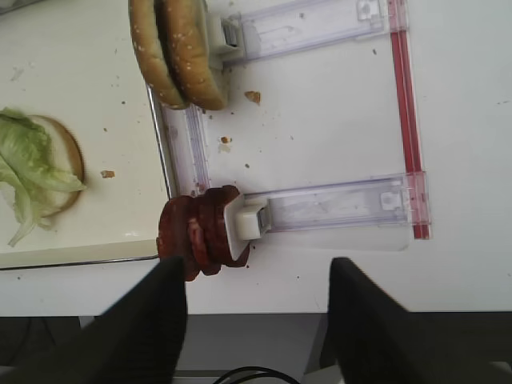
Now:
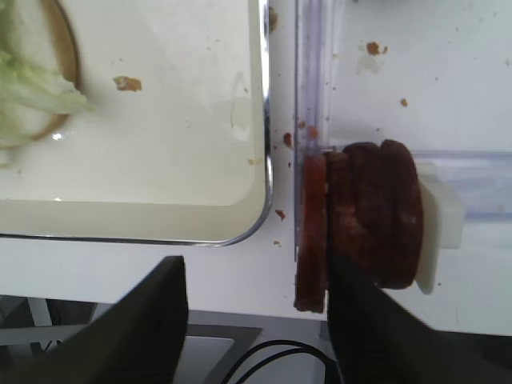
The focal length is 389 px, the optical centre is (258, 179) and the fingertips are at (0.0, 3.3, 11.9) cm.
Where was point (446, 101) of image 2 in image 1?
[268, 162]
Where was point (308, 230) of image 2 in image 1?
[172, 233]
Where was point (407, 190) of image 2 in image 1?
[220, 206]
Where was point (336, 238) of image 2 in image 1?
[189, 236]
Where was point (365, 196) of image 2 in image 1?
[201, 212]
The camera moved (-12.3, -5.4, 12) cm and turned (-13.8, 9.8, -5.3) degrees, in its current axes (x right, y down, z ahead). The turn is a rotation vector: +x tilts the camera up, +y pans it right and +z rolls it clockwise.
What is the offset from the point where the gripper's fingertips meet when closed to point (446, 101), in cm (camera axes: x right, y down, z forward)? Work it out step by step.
In image 1: (268, 162)
Lens distortion: small
Without the rotation = (268, 162) rotated by (13.8, -9.8, 5.3) degrees = (206, 62)
Parallax in x = 206 - 446 = -240 px
Pixels from centre = 206 - 258 = -52 px
Depth = (focal length * move right - pixels from centre * move ahead) / parallax = (389 * (-12.3) - (-52) * 12) / (-240) = (-4784.7 - (-624)) / (-240) = -4160.7 / (-240) = 17.3 cm
Right of the camera = (x - centre x) * depth / focal length = (446 - 258) * 17.3 / 389 = 8.4 cm
Down from the camera = (y - centre y) * depth / focal length = (101 - 179) * 17.3 / 389 = -3.5 cm
Offset = (right, down, depth) - fingertips = (8.4, -3.5, 17.3) - (0.0, 3.3, 11.9) = (8.4, -6.8, 5.4) cm
Is that point where the fingertips would close? no
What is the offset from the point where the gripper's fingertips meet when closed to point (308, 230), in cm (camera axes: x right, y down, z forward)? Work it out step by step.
In image 1: (172, 233)
Lens distortion: small
Without the rotation = (172, 233) rotated by (13.8, -9.8, 5.3) degrees = (98, 127)
Parallax in x = 98 - 308 = -210 px
Pixels from centre = 98 - 258 = -160 px
Depth = (focal length * move right - pixels from centre * move ahead) / parallax = (389 * (-12.3) - (-160) * 12) / (-210) = (-4784.7 - (-1920)) / (-210) = -2864.7 / (-210) = 13.6 cm
Right of the camera = (x - centre x) * depth / focal length = (308 - 258) * 13.6 / 389 = 1.7 cm
Down from the camera = (y - centre y) * depth / focal length = (230 - 179) * 13.6 / 389 = 1.8 cm
Offset = (right, down, depth) - fingertips = (1.7, 1.8, 13.6) - (0.0, 3.3, 11.9) = (1.7, -1.5, 1.7) cm
Is that point where the fingertips would close? no
